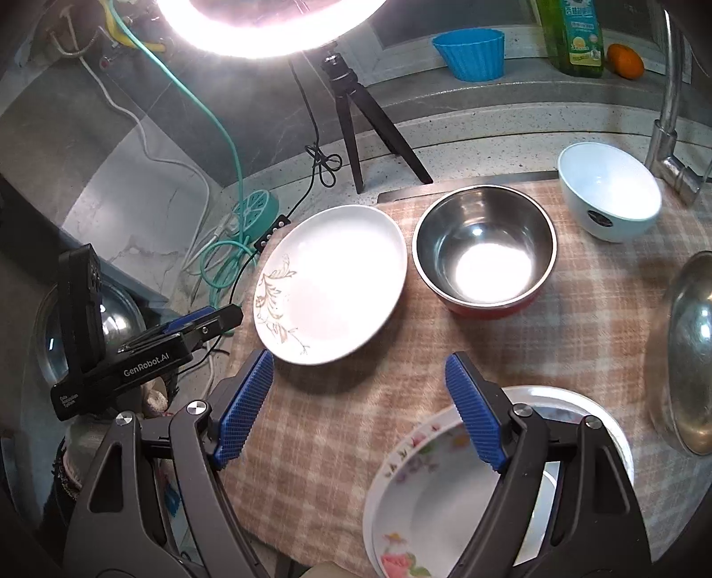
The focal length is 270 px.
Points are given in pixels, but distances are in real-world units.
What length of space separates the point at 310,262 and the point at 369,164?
21.7 centimetres

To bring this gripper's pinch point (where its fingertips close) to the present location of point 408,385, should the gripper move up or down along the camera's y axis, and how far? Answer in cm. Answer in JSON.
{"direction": "down", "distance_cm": 4.9}

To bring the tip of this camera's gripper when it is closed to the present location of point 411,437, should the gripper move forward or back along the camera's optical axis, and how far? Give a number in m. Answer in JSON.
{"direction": "forward", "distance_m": 0.039}

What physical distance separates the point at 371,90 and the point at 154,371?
50.4cm

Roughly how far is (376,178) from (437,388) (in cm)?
32.1

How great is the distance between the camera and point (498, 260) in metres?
0.210

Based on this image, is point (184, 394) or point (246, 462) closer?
point (246, 462)

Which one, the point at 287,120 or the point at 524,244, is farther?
the point at 287,120

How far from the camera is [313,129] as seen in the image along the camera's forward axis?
0.412 meters

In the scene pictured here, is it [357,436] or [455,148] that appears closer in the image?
[357,436]

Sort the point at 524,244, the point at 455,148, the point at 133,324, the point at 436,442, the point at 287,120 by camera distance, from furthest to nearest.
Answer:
1. the point at 133,324
2. the point at 287,120
3. the point at 455,148
4. the point at 524,244
5. the point at 436,442

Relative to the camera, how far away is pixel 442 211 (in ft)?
0.706

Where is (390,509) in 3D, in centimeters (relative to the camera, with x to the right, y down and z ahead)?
(2.3, 15.3, 13.6)

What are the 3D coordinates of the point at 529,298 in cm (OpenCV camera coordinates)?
(11.1, 1.1, 15.1)

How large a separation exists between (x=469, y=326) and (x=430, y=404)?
2.81 inches

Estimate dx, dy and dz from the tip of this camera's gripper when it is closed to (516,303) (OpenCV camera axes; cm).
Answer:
(9.8, -2.3, 2.1)

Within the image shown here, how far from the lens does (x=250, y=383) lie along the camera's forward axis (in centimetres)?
9.1

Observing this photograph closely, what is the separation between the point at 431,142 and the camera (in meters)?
0.383

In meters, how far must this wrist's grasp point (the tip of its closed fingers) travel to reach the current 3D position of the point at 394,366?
0.105

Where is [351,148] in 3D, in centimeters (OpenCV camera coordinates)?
(-0.8, -17.9, 34.0)

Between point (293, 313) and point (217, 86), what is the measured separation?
15.86 inches

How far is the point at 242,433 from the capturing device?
0.077 m

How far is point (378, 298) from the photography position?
0.256m

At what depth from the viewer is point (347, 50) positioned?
359 mm

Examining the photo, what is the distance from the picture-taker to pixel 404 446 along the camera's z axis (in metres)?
0.168

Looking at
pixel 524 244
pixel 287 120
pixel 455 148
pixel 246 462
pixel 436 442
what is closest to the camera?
pixel 436 442

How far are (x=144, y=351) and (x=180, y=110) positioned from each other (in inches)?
19.49
